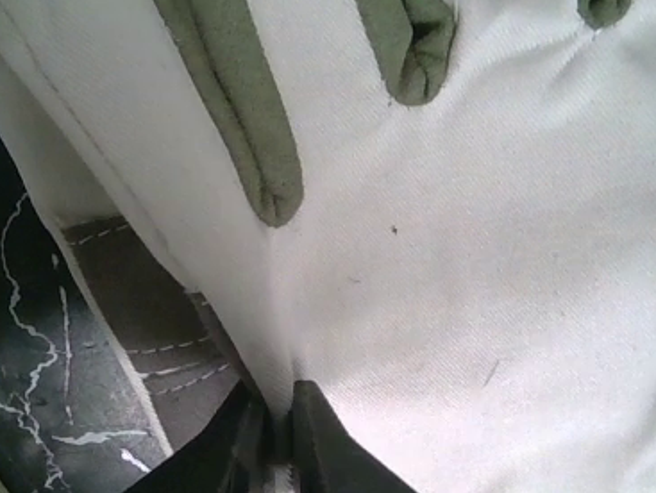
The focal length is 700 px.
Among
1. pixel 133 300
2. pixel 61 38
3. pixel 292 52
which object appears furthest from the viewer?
pixel 133 300

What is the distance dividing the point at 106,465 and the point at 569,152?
0.130 meters

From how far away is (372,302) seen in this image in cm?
14.7

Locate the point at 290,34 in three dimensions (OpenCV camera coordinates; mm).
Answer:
(-7, -38, 128)

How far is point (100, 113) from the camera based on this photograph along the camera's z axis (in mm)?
110

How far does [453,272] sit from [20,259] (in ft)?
0.306

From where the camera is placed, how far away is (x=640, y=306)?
155 mm

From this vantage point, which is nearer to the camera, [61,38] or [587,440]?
[61,38]

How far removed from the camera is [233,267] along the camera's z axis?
127 millimetres

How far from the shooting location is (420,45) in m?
0.134

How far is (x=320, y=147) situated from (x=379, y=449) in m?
0.070

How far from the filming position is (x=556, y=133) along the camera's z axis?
0.144m

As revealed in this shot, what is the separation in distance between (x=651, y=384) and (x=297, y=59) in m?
0.108

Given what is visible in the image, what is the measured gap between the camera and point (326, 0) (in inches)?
5.04

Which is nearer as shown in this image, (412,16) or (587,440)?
(412,16)

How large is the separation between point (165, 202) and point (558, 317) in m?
0.090

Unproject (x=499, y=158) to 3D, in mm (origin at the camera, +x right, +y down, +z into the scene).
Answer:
(34, -17, 144)

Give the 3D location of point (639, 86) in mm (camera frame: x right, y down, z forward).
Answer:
(60, -31, 143)

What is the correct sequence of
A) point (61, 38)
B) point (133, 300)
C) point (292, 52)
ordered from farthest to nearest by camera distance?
point (133, 300), point (292, 52), point (61, 38)

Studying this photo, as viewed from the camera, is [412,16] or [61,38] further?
[412,16]

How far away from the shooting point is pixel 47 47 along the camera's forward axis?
0.348ft

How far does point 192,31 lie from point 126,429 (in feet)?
0.325

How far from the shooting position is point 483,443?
165 mm
